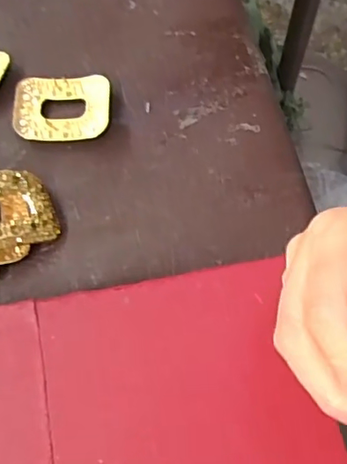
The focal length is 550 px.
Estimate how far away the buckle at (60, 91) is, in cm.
34.8
